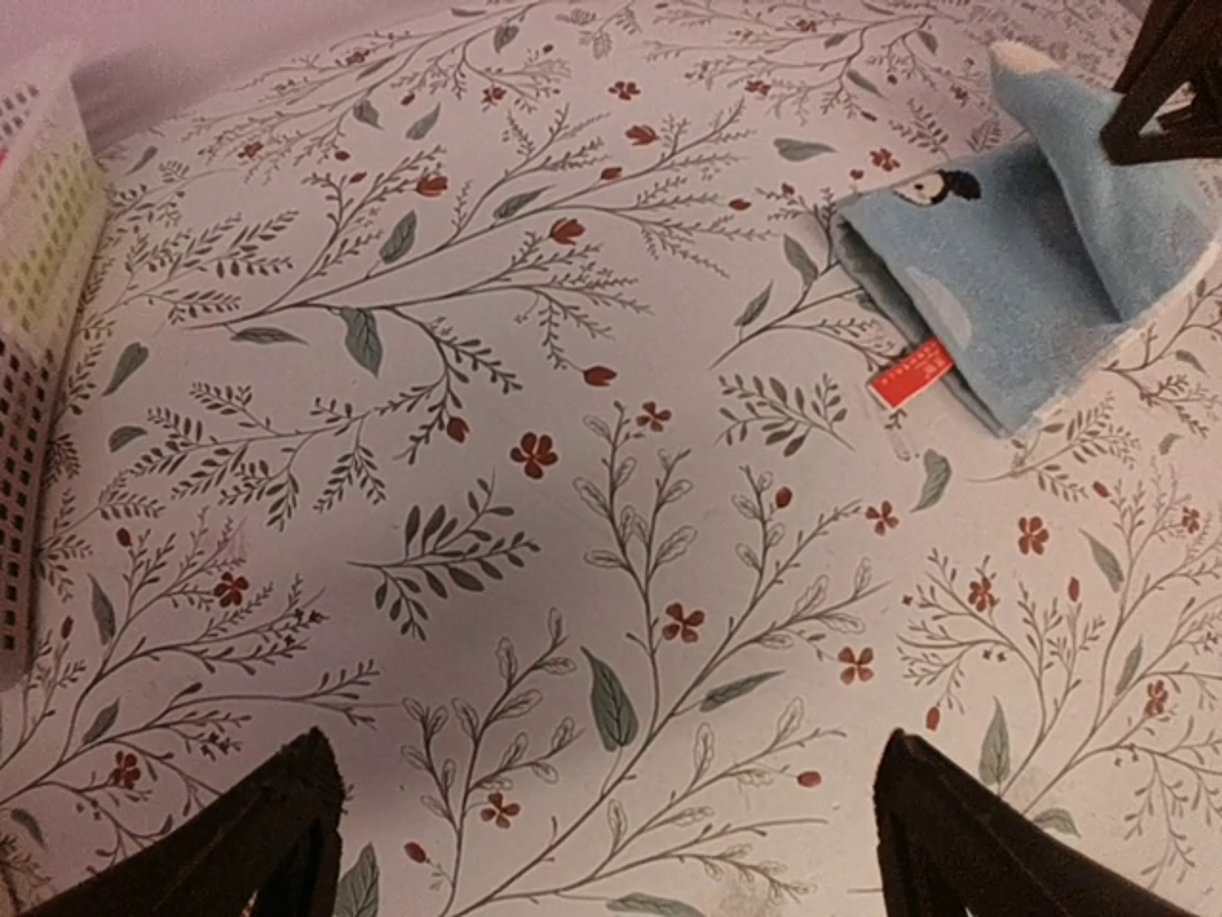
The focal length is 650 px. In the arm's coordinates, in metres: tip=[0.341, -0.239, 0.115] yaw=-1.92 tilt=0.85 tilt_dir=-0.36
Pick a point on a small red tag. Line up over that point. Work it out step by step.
Small red tag: at (927, 363)
Going straight down, the gripper lands at: (605, 746)
Error right in the image ≈ 0.132 m
Error up in the image ≈ 0.137 m
Image right, in the arm's axes = (cos(yaw), sin(yaw)) = (cos(-1.92), sin(-1.92)) = (-0.342, -0.940)
Image up, in the arm's axes = (-sin(yaw), cos(yaw)) = (0.940, -0.342)
Move = error right · image right + error up · image up = 0.132 · (-0.342, -0.940) + 0.137 · (0.940, -0.342) = (0.084, -0.171) m
Goal = tip + move = (0.341, -0.239) + (0.084, -0.171) = (0.425, -0.410) m
Distance to move = √(0.084² + (-0.171)²) = 0.191 m
Lined up before moving (within 0.02 m)? 0.191 ≥ 0.02, so no
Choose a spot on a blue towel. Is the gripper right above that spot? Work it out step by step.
Blue towel: at (1024, 253)
Going straight down, the gripper lands at: (605, 746)
Error right in the image ≈ 0.197 m
Error up in the image ≈ 0.194 m
Image right, in the arm's axes = (cos(yaw), sin(yaw)) = (cos(-1.92), sin(-1.92)) = (-0.342, -0.940)
Image up, in the arm's axes = (-sin(yaw), cos(yaw)) = (0.940, -0.342)
Move = error right · image right + error up · image up = 0.197 · (-0.342, -0.940) + 0.194 · (0.940, -0.342) = (0.115, -0.252) m
Goal = tip + move = (0.341, -0.239) + (0.115, -0.252) = (0.456, -0.491) m
Distance to move = √(0.115² + (-0.252)²) = 0.277 m
Lined up (within 0.02 m)? 0.277 ≥ 0.02, so no
